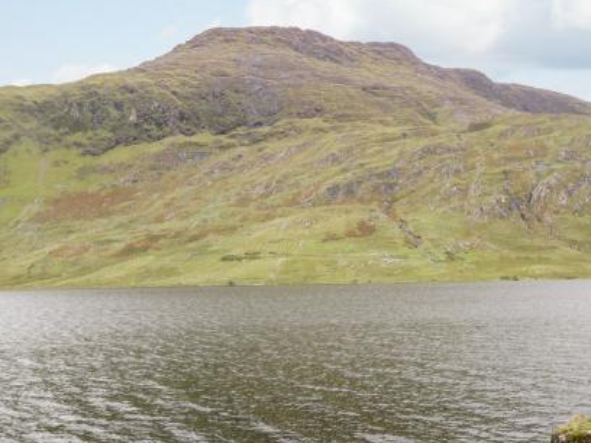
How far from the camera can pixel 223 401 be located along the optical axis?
53.4 metres

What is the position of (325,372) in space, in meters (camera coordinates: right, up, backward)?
(3.39, -17.18, -64.67)

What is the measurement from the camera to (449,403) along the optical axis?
165 feet

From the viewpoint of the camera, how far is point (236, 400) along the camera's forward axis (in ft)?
176

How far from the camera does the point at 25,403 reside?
56.4 m

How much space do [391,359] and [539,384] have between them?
64.3 ft

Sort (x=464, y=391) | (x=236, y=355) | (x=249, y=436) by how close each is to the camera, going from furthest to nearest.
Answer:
(x=236, y=355)
(x=464, y=391)
(x=249, y=436)

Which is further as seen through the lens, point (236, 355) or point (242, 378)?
point (236, 355)

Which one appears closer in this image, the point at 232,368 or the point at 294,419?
the point at 294,419

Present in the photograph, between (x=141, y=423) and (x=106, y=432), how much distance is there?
9.57ft

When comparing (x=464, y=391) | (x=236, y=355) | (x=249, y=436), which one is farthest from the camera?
(x=236, y=355)

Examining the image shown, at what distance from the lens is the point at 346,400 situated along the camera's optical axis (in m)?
52.4

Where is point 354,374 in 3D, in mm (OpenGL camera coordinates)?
(6533, -17068, -63464)

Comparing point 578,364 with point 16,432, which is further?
point 578,364

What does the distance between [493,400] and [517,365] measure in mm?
16178

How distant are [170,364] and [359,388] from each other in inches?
1078

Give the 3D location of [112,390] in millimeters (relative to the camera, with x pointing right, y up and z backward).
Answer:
(-18575, -17429, -60068)

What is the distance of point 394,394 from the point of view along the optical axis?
53896mm

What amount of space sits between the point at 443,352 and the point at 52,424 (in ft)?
155

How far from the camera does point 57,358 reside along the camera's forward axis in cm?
8108

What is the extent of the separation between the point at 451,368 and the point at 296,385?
18505mm

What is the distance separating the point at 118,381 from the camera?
6405 cm

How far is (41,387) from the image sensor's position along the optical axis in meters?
63.1
